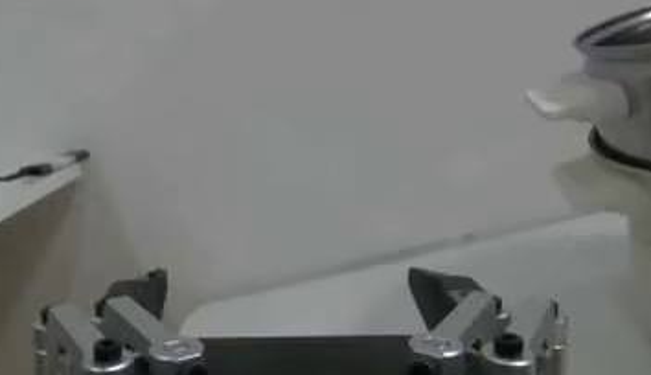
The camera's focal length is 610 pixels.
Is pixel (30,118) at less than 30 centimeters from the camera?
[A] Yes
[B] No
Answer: B
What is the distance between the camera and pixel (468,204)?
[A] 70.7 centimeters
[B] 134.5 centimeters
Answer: A
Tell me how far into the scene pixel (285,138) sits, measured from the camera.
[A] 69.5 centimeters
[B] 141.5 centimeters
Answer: A
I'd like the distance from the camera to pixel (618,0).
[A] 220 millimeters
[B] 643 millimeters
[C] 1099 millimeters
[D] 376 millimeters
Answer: B
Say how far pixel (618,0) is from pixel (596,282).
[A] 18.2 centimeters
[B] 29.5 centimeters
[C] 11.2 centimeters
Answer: B
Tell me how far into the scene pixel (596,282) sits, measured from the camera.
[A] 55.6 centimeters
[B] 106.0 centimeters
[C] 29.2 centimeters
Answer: A
